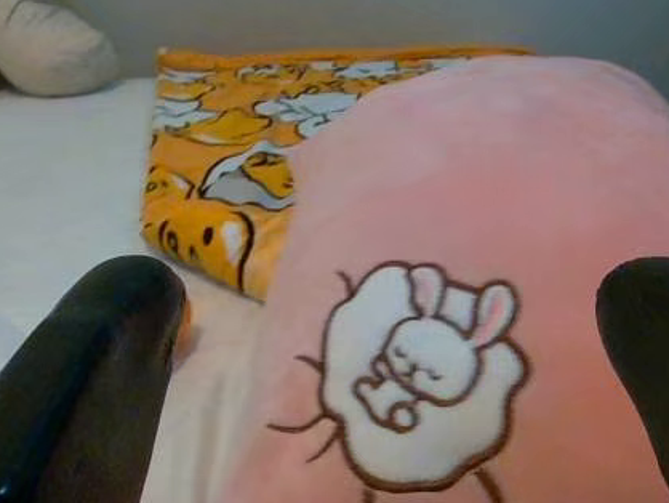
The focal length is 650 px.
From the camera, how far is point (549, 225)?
9.1 in
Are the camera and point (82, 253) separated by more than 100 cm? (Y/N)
N
